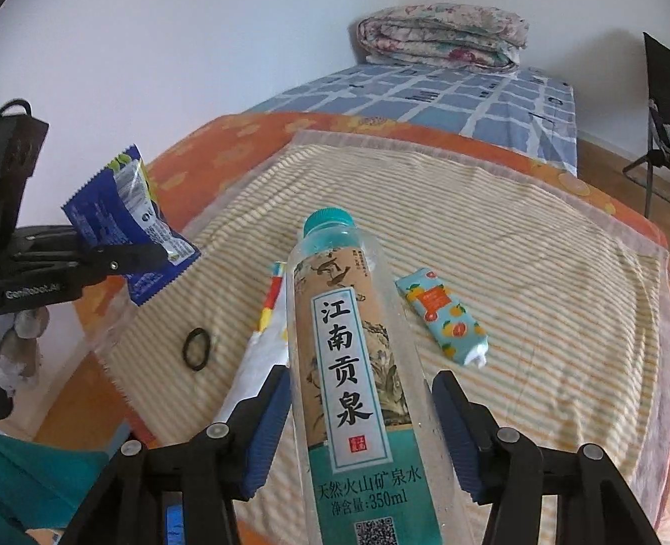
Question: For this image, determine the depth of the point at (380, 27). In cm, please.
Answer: around 104.7cm

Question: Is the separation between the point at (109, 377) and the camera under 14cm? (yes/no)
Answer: no

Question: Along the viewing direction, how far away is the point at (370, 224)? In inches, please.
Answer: around 13.5in

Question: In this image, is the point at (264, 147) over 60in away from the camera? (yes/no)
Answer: no

